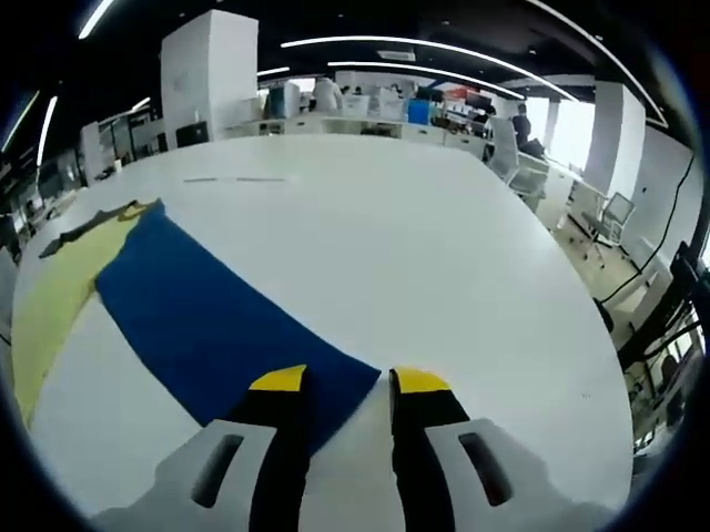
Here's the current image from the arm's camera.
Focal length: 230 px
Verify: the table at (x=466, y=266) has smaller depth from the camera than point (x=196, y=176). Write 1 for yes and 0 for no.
1
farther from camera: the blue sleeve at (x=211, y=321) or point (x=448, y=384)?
blue sleeve at (x=211, y=321)
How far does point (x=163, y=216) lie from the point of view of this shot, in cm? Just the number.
26.3
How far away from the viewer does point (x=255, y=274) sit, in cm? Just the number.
17.9
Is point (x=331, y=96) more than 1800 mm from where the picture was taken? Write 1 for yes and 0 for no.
1
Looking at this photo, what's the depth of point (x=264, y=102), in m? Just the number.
2.015
